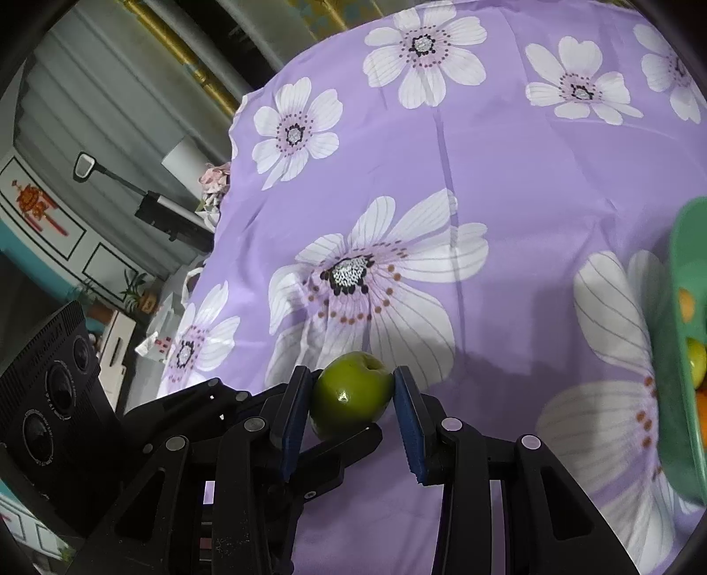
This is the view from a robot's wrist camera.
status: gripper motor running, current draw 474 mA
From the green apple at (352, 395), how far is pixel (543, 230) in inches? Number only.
6.4
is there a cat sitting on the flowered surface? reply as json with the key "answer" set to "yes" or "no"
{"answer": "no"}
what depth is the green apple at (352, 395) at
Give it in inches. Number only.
4.0
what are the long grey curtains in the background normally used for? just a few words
covering a window
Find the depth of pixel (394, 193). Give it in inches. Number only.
11.0
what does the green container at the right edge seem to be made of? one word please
plastic
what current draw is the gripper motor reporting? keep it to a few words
474 mA
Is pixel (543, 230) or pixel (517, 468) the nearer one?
pixel (517, 468)
